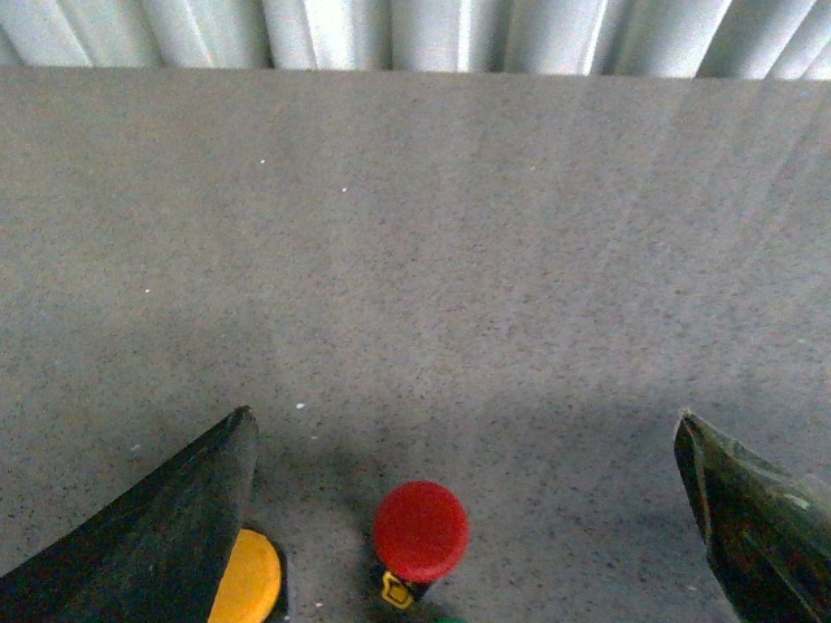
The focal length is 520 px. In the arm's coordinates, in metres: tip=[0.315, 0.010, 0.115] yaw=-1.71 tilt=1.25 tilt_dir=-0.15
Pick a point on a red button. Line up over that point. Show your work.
Red button: pixel (421, 528)
Where the gripper would land: (420, 587)
Gap right in the image: about -0.001 m
Gap up in the image: about 0.020 m
Image right, in the arm's axes = (cos(yaw), sin(yaw)) = (cos(-1.71), sin(-1.71)) = (-0.139, -0.990)
Image up, in the arm's axes = (-sin(yaw), cos(yaw)) = (0.990, -0.139)
Move = gap right * image right + gap up * image up = -0.001 * (-0.139, -0.990) + 0.020 * (0.990, -0.139) = (0.020, -0.002) m
New position = tip + move = (0.315, 0.010) + (0.020, -0.002) = (0.335, 0.008) m
Distance to move = sqrt(0.020^2 + (-0.002)^2) = 0.02010 m
Already lined up (within 0.02 m)? 0.02010 >= 0.02, so no
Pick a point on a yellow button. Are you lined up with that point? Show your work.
Yellow button: pixel (249, 578)
Where the gripper would land: (420, 587)
Gap right in the image: about -0.063 m
Gap up in the image: about 0.003 m
Image right, in the arm's axes = (cos(yaw), sin(yaw)) = (cos(-1.71), sin(-1.71)) = (-0.139, -0.990)
Image up, in the arm's axes = (-sin(yaw), cos(yaw)) = (0.990, -0.139)
Move = gap right * image right + gap up * image up = -0.063 * (-0.139, -0.990) + 0.003 * (0.990, -0.139) = (0.012, 0.062) m
New position = tip + move = (0.315, 0.010) + (0.012, 0.062) = (0.327, 0.072) m
Distance to move = sqrt(0.012^2 + 0.062^2) = 0.063 m
Lined up (within 0.02 m)? 0.063 >= 0.02, so no
